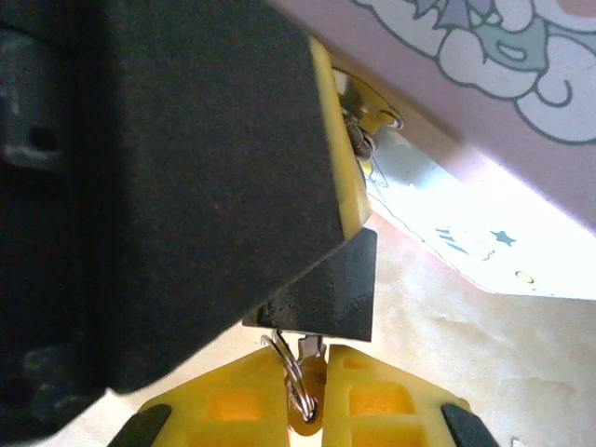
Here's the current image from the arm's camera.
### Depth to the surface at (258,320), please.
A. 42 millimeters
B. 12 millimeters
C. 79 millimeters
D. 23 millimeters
C

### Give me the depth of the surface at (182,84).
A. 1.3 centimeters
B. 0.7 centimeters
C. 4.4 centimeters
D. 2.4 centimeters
C

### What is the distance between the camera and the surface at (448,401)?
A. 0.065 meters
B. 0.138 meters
A

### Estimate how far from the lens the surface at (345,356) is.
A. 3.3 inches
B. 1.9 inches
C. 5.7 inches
A

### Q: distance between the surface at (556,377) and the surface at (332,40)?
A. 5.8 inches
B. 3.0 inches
A

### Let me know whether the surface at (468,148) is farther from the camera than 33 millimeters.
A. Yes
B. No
A

